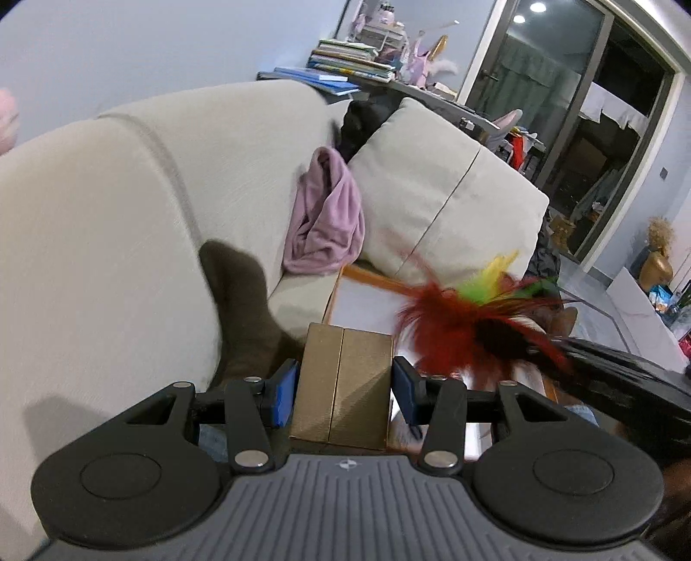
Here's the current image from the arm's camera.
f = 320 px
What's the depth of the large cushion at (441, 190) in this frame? 0.55 m
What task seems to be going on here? Moving a small brown box
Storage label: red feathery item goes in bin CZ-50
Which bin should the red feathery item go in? It should go in bin CZ-50.
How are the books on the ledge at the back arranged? They are stacked flat in a pile.
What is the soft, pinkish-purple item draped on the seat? A cloth
